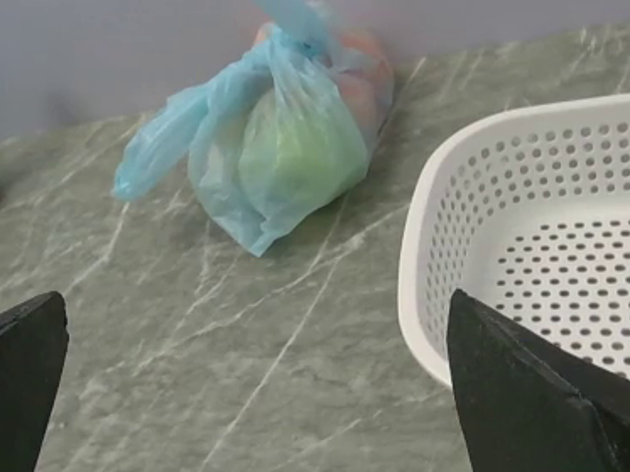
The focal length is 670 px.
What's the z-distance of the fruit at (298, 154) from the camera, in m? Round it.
The distance between the lens and the fruit at (298, 154) is 0.55 m.
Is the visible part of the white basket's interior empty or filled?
It is empty.
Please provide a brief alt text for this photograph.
A translucent blue plastic bag holding round produce rests on a grey marbled surface near a white perforated basket, with dark gripper fingers in the foreground.
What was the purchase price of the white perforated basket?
The purchase price of the basket cannot be determined from the photograph.
